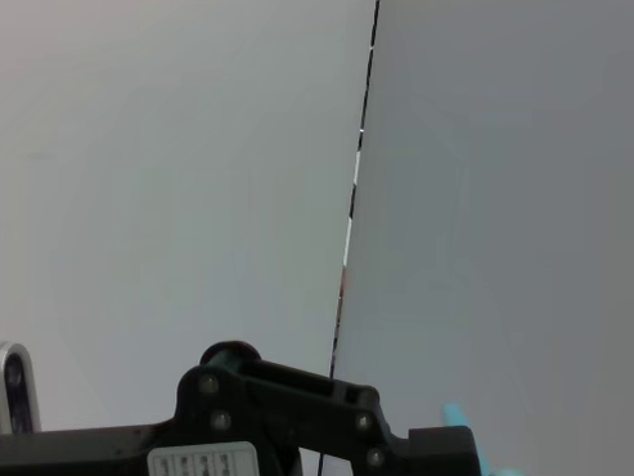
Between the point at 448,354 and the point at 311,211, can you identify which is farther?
the point at 311,211

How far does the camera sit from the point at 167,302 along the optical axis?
766 millimetres

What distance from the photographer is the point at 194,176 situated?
2.538 ft

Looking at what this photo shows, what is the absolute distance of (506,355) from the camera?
0.64 m

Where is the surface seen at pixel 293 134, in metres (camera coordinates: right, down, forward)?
(-0.025, -0.110, 0.827)

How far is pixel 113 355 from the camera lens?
744mm

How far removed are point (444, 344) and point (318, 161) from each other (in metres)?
0.25

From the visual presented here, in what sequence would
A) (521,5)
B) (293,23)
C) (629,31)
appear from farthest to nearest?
(293,23) > (521,5) > (629,31)

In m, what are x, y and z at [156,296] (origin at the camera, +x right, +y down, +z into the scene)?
(-0.157, 0.057, 0.760)

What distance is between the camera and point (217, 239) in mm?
787

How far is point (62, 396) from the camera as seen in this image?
0.72 meters

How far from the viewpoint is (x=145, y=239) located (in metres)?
0.75

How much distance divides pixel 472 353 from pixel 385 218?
0.639 feet

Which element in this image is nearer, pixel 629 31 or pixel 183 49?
pixel 629 31

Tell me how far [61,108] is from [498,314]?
42.9 centimetres

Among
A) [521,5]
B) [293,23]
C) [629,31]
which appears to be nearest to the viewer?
[629,31]

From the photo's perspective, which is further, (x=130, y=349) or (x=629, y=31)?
(x=130, y=349)

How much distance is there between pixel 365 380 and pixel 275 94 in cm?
31.1

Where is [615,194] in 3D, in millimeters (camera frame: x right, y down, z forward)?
(215, -31, 565)

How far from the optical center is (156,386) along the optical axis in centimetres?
76.5

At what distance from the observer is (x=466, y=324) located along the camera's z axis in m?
0.68

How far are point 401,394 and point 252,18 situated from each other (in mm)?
408

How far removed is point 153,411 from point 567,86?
48.3 centimetres
